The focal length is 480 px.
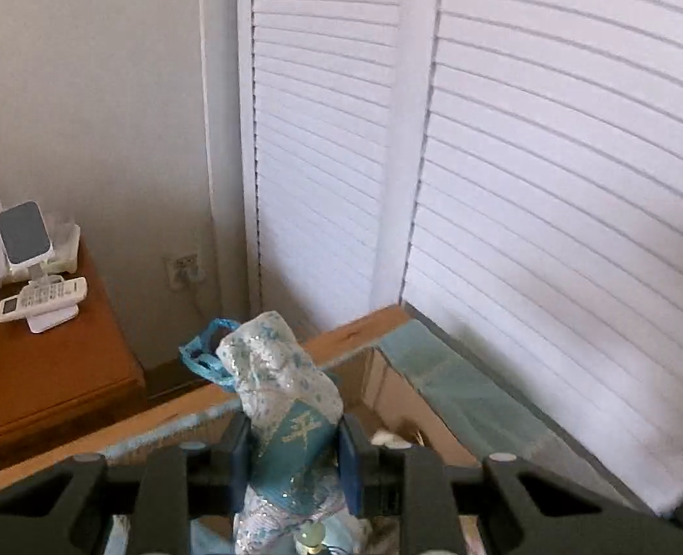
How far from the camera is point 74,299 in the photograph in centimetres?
57.2

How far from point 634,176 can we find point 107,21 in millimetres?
767

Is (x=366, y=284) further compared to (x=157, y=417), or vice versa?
(x=366, y=284)

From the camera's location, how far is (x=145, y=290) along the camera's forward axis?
953 millimetres

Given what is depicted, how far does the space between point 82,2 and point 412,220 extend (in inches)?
24.54

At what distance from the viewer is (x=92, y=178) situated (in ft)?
2.51

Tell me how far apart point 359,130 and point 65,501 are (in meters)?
0.59

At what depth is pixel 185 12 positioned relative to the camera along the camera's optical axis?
718mm

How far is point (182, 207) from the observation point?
91.5 centimetres

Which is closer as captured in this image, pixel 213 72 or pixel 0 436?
pixel 0 436

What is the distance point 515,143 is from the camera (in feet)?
1.27

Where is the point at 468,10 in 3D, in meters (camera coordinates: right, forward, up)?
(0.116, 0.371, 0.236)

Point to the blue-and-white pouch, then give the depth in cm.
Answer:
(290,425), 13.4 cm

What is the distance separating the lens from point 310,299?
862 millimetres

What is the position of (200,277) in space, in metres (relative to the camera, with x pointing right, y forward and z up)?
(-0.307, 1.021, 0.001)

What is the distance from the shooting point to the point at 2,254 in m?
0.61

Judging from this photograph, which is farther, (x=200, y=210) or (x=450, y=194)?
(x=200, y=210)

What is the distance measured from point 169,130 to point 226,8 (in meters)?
0.25
